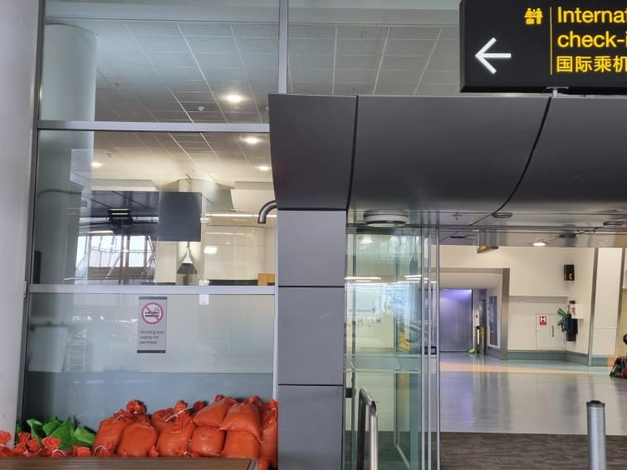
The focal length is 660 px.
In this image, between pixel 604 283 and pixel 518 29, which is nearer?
pixel 518 29

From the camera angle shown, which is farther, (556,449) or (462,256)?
(462,256)

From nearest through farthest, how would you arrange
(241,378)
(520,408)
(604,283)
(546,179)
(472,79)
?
(472,79) < (546,179) < (241,378) < (520,408) < (604,283)

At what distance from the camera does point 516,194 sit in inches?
203

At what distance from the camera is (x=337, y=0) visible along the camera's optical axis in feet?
21.4

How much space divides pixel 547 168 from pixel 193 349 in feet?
11.4

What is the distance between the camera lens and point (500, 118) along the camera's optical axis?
447 cm

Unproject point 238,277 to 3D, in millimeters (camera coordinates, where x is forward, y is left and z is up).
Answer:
(6167, 699, -400)

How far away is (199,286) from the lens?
6117mm

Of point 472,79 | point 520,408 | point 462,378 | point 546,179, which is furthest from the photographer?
point 462,378

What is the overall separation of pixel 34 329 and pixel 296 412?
269cm

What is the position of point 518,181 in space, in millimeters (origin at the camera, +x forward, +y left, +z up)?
(4979, -1549, 404)

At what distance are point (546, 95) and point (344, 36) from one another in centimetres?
267

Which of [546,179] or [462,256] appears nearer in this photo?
[546,179]

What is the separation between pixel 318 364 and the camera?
5.30 m

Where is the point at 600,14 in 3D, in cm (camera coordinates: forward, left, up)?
(374, -162, 125)

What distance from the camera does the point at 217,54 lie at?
21.7 ft

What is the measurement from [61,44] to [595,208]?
5.18 metres

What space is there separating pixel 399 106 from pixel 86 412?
400 centimetres

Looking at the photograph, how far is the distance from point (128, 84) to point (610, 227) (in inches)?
194

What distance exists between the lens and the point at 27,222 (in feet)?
19.8

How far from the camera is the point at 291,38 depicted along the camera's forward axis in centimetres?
643

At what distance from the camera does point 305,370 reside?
529 cm
